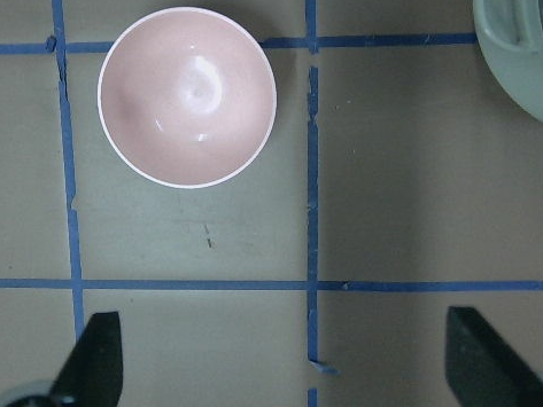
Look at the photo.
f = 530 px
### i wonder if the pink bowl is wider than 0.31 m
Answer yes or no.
No

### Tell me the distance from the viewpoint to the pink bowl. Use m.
0.499

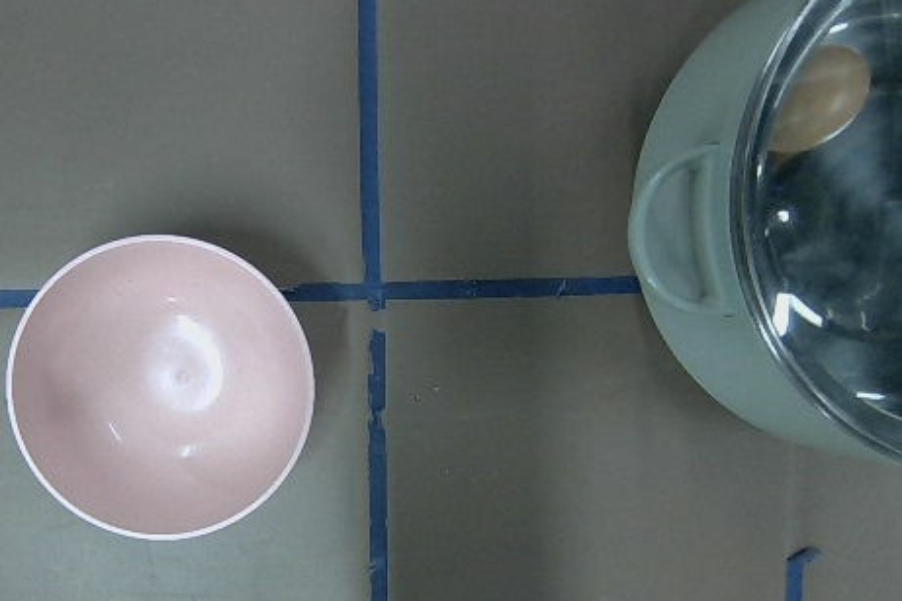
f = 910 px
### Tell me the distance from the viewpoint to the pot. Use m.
0.464

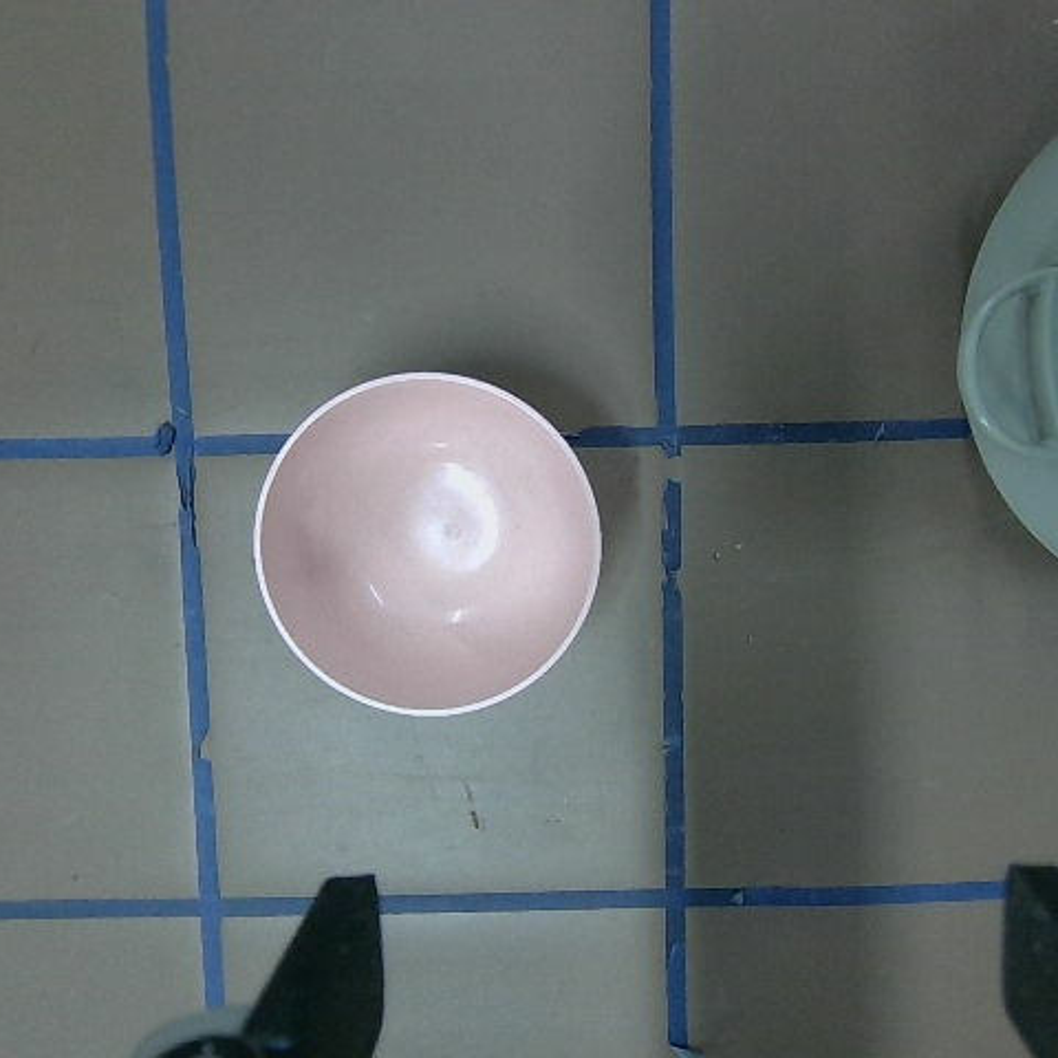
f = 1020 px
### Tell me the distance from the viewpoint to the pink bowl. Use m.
0.501

